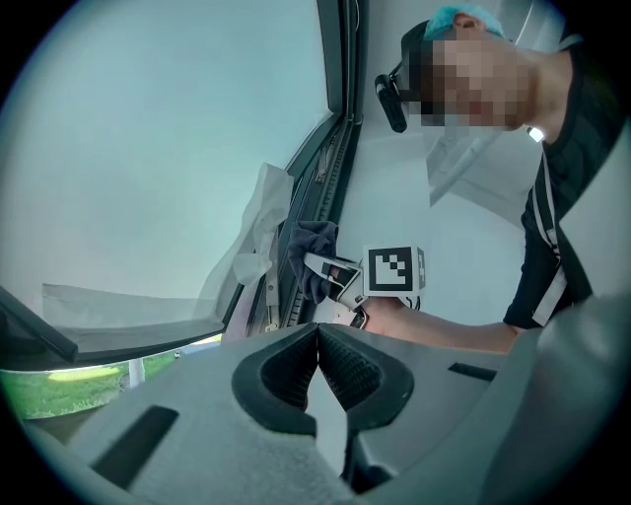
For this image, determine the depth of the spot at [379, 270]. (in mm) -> about 172 mm
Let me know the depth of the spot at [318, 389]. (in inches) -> about 11 in
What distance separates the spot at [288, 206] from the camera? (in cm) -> about 33 cm
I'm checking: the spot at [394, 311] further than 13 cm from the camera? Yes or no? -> yes
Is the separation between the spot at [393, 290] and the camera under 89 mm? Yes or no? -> no
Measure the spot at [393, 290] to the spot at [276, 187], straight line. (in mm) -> about 310 mm
